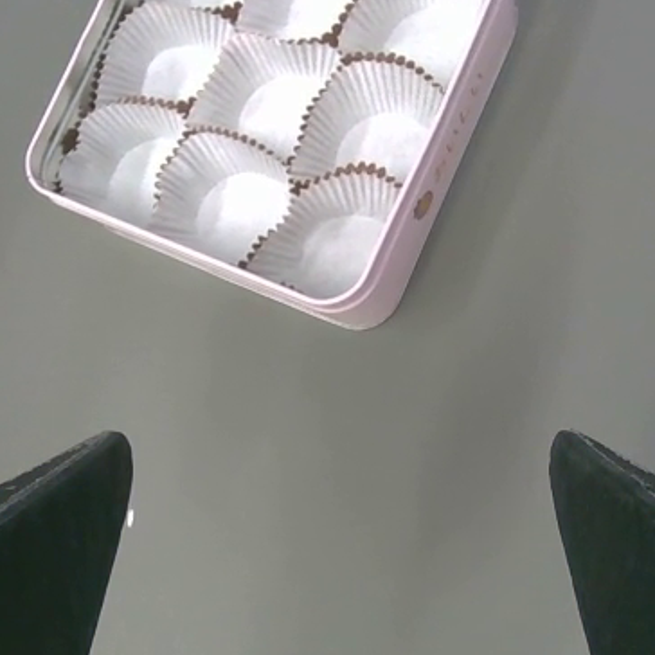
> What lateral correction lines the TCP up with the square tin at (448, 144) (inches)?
About 1.8 inches to the right.
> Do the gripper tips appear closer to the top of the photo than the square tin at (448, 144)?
No.
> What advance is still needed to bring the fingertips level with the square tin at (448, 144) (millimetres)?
185 millimetres forward.
